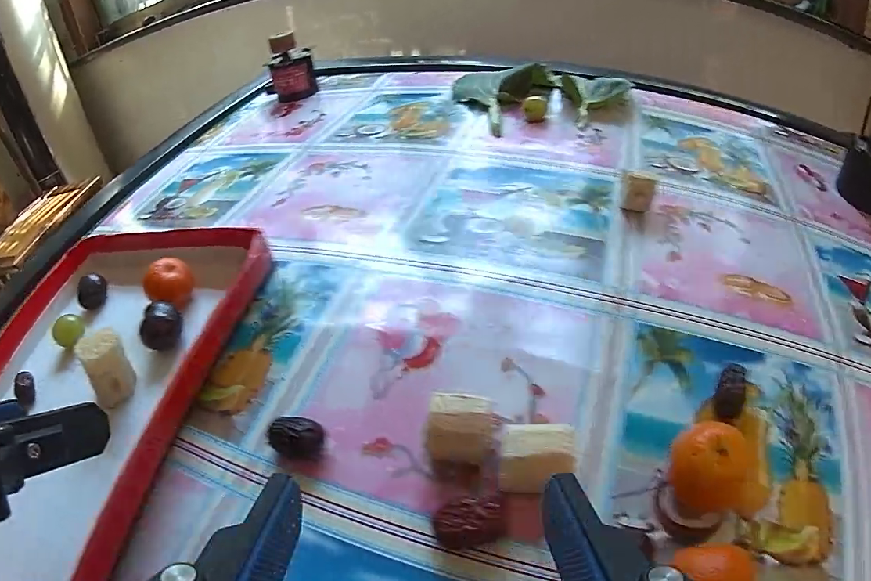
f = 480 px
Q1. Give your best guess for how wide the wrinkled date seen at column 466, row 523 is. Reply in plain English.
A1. I'd say 19 millimetres.

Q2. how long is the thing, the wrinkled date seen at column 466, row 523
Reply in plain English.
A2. It measures roughly 26 millimetres.

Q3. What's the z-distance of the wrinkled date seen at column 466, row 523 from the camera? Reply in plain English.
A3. It's roughly 166 millimetres from the lens.

